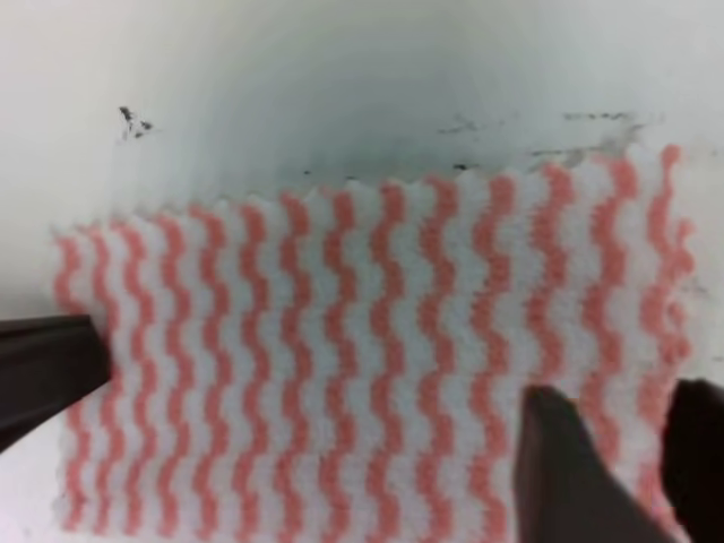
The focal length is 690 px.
Can you tell how far pixel (198, 389) is from the camera? Roughly is fine. Tell me briefly. 9 in, roughly.
Tell me how far into the scene the towel at pixel (362, 362) sits, measured from the camera. Roughly is fine. Tell me briefly. Its depth is about 8 in.
I want to know how far the towel at pixel (362, 362) is from pixel (95, 103). Roughly is fine. Tell me briefly. Roughly 5 in in a straight line.
which of pixel (246, 138) and pixel (500, 165) does the camera see from farther away
Tell me briefly. Farther: pixel (246, 138)
What depth would a depth sensor at the camera report for pixel (95, 103)? Roughly is fine. Tell me briefly. That's 10 in.
how far away is pixel (489, 516) from the camera in this shot
Roughly is fine. Tell me briefly. Roughly 7 in.
how far away is pixel (643, 144) from the camera in this shot
Roughly is fine. Tell me briefly. Pixel (643, 144) sits about 7 in away.
